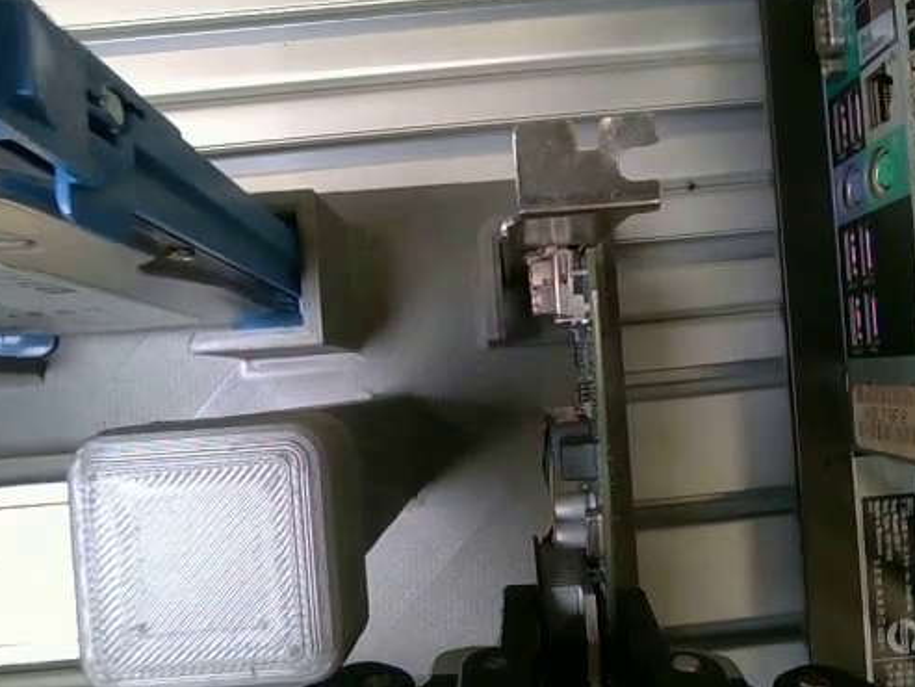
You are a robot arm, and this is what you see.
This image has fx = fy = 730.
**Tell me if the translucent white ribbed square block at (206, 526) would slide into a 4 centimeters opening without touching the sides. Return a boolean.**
true

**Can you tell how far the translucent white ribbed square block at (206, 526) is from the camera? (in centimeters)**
Approximately 8 centimeters.

